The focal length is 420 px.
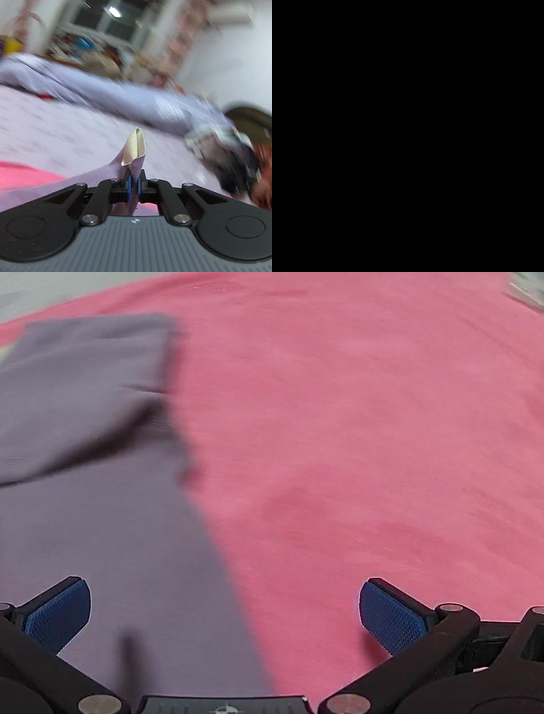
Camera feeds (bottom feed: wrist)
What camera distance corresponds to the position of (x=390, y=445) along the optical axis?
24.3 centimetres

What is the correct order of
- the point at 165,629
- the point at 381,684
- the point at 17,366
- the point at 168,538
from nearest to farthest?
the point at 381,684, the point at 165,629, the point at 168,538, the point at 17,366

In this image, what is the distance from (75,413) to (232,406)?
9.9cm

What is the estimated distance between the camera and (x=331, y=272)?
37.3 centimetres

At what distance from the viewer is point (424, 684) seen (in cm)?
6.8

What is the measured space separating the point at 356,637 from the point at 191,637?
73 mm

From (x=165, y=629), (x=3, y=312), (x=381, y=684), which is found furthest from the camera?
(x=3, y=312)

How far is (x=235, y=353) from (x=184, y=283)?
12.6 centimetres

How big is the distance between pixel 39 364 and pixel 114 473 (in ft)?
0.425

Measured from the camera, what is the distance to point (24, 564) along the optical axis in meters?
0.192

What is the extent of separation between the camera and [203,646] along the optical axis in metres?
0.173

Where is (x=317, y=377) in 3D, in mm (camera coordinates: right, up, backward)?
(32, 78, -280)

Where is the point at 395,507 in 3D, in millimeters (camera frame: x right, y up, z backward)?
(65, -8, -219)

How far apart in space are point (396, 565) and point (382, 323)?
0.212m

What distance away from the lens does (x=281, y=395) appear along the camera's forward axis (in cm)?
26.9

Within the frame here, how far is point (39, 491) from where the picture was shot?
21.6cm

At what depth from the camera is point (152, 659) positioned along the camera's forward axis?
16.9cm

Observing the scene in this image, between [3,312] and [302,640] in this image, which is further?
[3,312]

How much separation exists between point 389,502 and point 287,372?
0.391 ft

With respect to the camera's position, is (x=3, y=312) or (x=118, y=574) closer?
(x=118, y=574)

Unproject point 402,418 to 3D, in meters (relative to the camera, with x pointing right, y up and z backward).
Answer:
(0.083, 0.046, -0.256)

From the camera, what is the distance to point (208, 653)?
0.171 m

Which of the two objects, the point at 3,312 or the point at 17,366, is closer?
the point at 17,366
